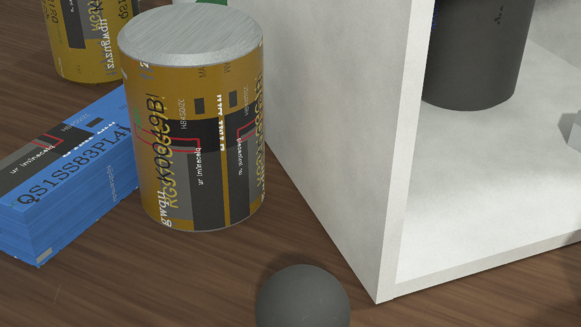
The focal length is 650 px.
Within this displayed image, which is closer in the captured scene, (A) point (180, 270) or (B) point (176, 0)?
(A) point (180, 270)

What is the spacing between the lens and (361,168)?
30.5cm

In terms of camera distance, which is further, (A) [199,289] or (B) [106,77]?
(B) [106,77]

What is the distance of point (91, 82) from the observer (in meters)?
0.502

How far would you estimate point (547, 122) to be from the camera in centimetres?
44.8

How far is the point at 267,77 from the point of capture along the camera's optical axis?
411 millimetres

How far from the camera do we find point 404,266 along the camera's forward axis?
331 mm

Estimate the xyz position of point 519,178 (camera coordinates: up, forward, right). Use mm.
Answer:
(-9, 394, 138)

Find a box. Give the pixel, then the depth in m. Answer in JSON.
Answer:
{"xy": [66, 180], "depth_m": 0.344}

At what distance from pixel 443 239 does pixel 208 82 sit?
0.148 meters

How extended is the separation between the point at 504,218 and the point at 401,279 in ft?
0.260

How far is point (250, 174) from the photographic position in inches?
14.20

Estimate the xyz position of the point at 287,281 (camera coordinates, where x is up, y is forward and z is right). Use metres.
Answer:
(-0.051, 0.281, -0.001)

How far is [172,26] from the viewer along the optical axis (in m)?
0.334

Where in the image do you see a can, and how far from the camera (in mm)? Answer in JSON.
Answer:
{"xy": [196, 113], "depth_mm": 321}

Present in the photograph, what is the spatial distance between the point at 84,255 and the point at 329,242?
133 millimetres

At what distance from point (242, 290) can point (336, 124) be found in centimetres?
9.7

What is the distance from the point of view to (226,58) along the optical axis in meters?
0.312

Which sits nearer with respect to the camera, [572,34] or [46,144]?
[46,144]
